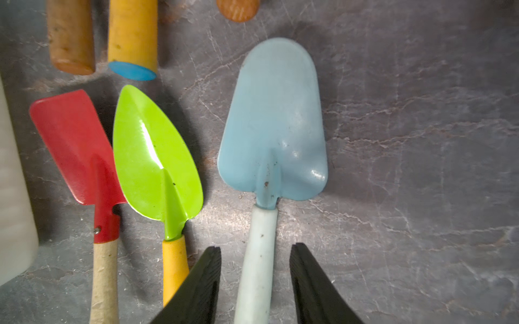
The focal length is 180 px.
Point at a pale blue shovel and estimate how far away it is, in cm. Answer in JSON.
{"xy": [273, 134], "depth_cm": 10.6}
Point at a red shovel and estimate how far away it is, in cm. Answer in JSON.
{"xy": [72, 145], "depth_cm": 15.8}
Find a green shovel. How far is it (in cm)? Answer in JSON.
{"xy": [151, 157], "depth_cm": 14.3}
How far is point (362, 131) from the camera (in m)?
0.115
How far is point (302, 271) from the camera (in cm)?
7.2
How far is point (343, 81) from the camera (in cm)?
11.2
